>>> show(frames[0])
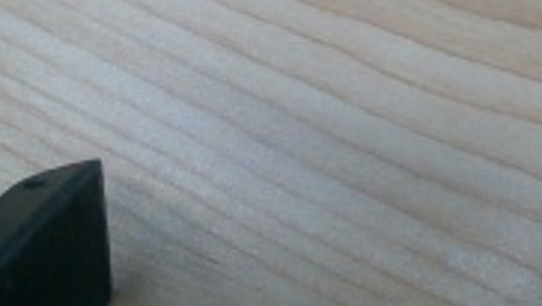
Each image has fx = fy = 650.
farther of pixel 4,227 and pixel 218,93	pixel 218,93
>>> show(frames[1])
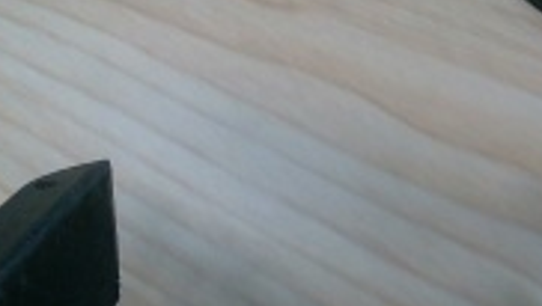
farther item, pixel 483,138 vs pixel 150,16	pixel 150,16
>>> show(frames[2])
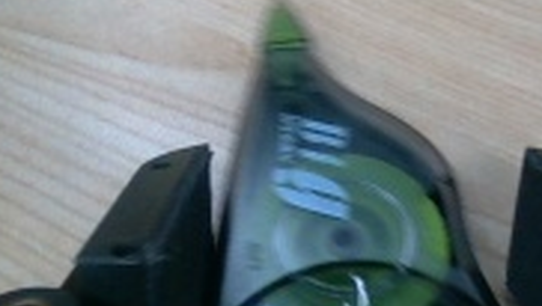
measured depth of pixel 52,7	6 inches
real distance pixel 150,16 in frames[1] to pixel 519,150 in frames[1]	3 inches
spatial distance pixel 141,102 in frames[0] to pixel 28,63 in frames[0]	1 inch
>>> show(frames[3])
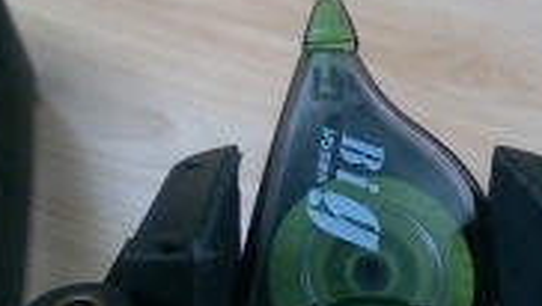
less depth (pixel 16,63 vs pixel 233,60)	pixel 16,63
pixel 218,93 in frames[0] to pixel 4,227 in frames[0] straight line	2 inches
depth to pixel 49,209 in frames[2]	5 inches
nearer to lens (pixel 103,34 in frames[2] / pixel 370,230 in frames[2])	pixel 370,230 in frames[2]
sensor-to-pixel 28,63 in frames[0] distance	5 inches
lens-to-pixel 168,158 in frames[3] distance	8 inches
